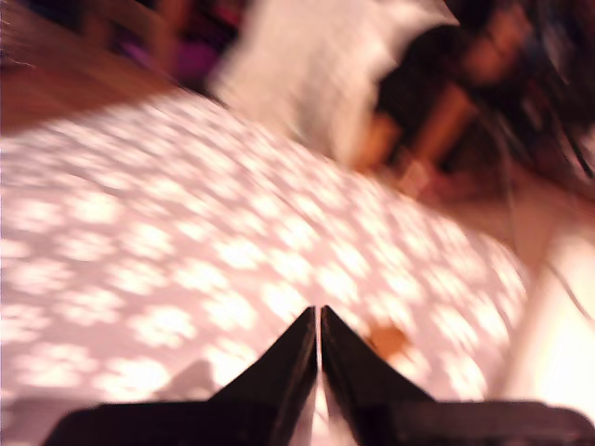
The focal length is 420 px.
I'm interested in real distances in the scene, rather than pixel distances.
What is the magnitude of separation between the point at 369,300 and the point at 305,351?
0.226 metres

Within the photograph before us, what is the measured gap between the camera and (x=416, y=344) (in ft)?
0.956

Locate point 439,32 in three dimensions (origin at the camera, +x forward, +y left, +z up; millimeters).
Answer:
(573, -188, 264)

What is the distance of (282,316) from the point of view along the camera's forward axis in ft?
0.942

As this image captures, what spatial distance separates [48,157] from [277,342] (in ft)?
1.195

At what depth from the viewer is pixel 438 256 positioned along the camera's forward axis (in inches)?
14.90

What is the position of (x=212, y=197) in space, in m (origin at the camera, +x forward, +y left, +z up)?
(0.382, 0.080, 0.027)

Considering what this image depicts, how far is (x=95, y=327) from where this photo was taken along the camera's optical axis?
0.253m

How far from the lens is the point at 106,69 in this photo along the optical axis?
0.571 metres

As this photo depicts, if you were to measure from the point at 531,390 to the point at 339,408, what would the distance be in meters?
0.251

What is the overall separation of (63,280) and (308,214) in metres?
0.203

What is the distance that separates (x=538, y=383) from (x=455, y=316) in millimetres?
68

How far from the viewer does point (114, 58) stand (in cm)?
61.1

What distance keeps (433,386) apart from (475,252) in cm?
16.9

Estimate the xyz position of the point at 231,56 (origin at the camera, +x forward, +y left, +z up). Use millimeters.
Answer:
(714, 117, 289)

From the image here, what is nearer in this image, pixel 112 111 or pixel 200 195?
pixel 200 195

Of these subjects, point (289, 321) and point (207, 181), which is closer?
point (289, 321)

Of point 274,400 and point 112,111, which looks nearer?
point 274,400

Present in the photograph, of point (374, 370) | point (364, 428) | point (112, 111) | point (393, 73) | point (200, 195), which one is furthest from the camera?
point (393, 73)

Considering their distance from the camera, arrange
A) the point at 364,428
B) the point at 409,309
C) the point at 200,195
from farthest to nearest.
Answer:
1. the point at 200,195
2. the point at 409,309
3. the point at 364,428

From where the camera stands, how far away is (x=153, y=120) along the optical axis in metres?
0.478

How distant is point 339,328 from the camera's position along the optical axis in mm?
111

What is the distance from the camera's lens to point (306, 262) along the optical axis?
1.099 ft
